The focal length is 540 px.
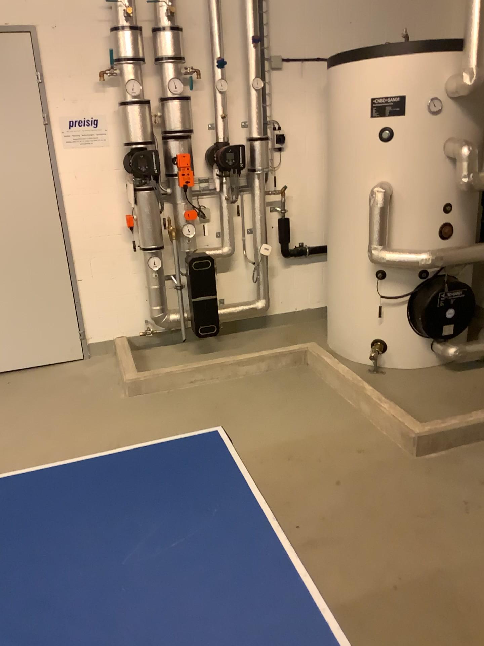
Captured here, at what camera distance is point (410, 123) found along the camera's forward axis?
310 centimetres

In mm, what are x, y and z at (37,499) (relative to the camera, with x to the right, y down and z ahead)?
(-478, 432, 1259)

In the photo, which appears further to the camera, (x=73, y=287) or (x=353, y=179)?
(x=73, y=287)

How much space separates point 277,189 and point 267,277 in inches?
27.8

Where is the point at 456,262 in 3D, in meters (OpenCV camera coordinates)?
(1.35, -0.33, 3.35)

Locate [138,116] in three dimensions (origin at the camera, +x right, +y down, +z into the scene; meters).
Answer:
(-0.66, -1.28, 3.43)

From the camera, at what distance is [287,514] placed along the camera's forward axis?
226 cm

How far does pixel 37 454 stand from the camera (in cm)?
284

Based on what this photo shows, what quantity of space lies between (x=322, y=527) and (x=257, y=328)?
2.24 metres

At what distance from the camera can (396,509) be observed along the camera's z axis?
7.44ft

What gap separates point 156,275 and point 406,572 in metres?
2.63

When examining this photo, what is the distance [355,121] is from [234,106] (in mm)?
943

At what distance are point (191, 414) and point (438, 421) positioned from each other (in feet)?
4.48

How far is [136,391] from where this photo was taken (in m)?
3.39

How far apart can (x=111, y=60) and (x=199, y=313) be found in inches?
68.5

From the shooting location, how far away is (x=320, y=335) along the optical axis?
4184mm

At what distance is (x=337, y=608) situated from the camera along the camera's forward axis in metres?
1.82

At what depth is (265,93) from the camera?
3.82m

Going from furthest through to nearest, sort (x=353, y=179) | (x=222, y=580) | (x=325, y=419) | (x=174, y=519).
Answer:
(x=353, y=179), (x=325, y=419), (x=174, y=519), (x=222, y=580)

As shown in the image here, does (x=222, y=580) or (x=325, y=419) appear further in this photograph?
(x=325, y=419)

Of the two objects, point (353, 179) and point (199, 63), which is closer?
point (353, 179)

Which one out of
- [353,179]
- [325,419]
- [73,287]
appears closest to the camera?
[325,419]

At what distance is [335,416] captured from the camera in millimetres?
3037
